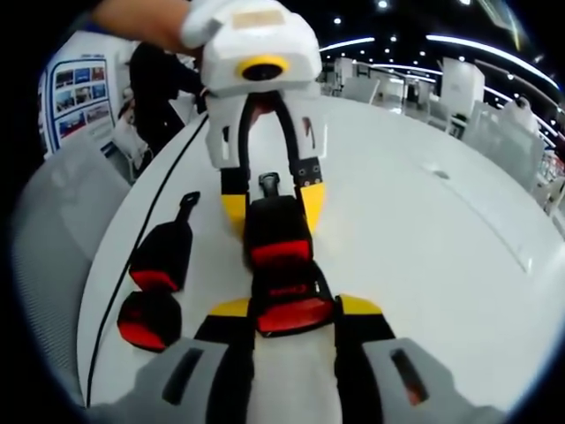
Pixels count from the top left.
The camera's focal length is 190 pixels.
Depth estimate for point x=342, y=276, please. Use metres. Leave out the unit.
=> 0.139
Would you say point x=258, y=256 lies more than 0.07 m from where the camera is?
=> yes
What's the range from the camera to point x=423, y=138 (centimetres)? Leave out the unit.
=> 45.7
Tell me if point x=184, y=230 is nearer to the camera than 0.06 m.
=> no
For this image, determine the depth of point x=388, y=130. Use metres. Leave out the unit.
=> 0.483
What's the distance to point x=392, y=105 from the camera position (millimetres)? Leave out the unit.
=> 3876
